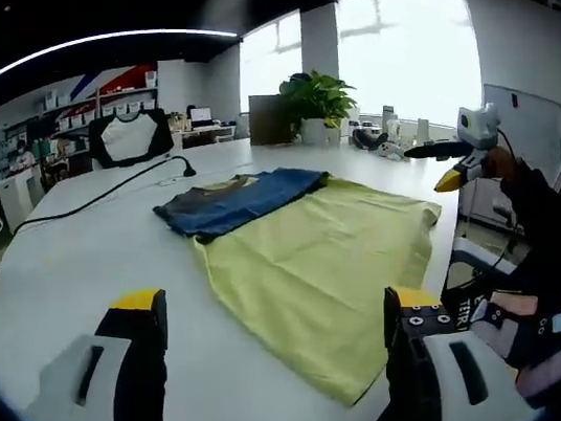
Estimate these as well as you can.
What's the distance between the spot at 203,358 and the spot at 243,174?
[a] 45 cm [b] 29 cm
[a] 45 cm
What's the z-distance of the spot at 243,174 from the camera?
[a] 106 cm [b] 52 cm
[b] 52 cm
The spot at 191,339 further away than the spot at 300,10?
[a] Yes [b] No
[b] No
